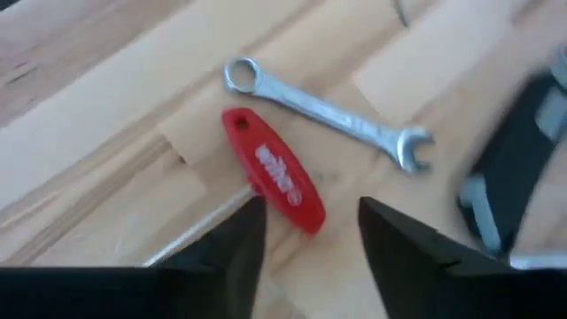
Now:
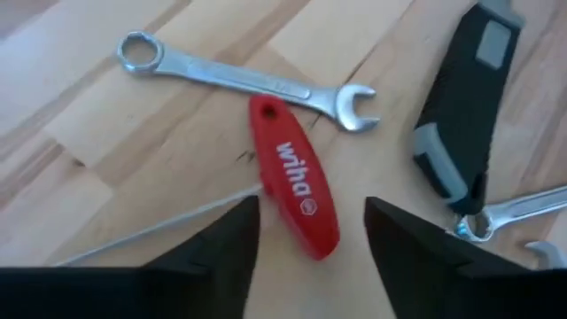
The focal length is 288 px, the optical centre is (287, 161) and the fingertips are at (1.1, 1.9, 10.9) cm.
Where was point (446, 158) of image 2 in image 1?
[486, 205]
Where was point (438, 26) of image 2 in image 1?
[505, 81]
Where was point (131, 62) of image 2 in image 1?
[234, 82]
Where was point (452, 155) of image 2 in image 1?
[491, 204]
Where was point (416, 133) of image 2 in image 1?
[466, 181]
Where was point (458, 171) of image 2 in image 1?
[493, 219]
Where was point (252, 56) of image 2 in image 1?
[336, 87]
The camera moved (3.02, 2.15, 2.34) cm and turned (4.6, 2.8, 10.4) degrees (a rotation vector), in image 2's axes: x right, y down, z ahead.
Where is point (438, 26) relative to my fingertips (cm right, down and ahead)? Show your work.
In image 1: (505, 81)
Lens distortion: small
Without the rotation = (505, 81) rotated by (-4.6, -2.8, -10.4) degrees = (464, 73)
Shift in y = 73 − 26 = 47 px
Pixels from centre = 73 − 161 = -88 px
Depth = (focal length × move down − pixels from centre × move ahead) / shift = (288 × 2.15 − (-88) × 2.34) / 47 = (619.2 − (-205.92)) / 47 = 825.12 / 47 = 17.6 cm
Right of the camera ≈ 9.4 cm
Down from the camera ≈ -8.4 cm
Offset = (right, down, depth) − fingertips = (9.4, -8.4, 17.6) − (1.1, 1.9, 10.9) = (8.3, -10.3, 6.7) cm
Between the fingers? no
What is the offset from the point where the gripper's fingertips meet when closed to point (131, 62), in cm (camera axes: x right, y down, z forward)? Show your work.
In image 1: (234, 82)
Lens distortion: small
Without the rotation = (234, 82) rotated by (-4.6, -2.8, -10.4) degrees = (209, 117)
Shift in x = 209 − 131 = 78 px
Pixels from centre = 209 − 287 = -78 px
Depth = (focal length × move right − pixels from centre × move ahead) / shift = (288 × 3.02 − (-78) × 2.34) / 78 = (869.76 − (-182.52)) / 78 = 1052.28 / 78 = 13.5 cm
Right of the camera = (x − centre x) × depth / focal length = (131 − 287) × 13.5 / 288 = -7.3 cm
Down from the camera = (y − centre y) × depth / focal length = (62 − 161) × 13.5 / 288 = -4.6 cm
Offset = (right, down, depth) − fingertips = (-7.3, -4.6, 13.5) − (1.1, 1.9, 10.9) = (-8.4, -6.5, 2.6) cm
Between the fingers? no
